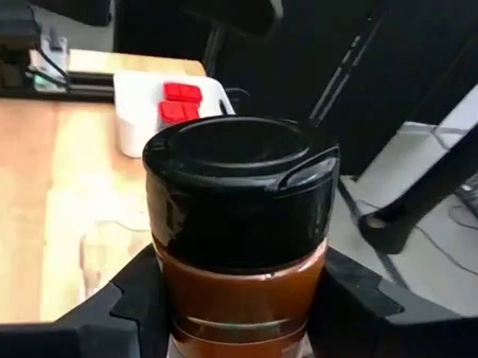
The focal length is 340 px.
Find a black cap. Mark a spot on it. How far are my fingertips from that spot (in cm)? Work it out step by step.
Where the fingertips would meet: at (231, 250), depth ≈ 10.9 cm
Black cap: at (242, 169), depth ≈ 6.8 cm
Ahead = object depth - fingertip depth = 6.8 - 10.9 = -4.1 cm
Right of the fingertips ≈ -0.2 cm
Down from the fingertips ≈ -2.3 cm
Total distance = √(ahead² + right² + down²) = √((-4.1)² + (-0.2)² + (-2.3)²) = 4.7 cm
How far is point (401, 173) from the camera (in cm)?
221.7
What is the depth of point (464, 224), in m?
2.039
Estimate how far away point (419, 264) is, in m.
1.738
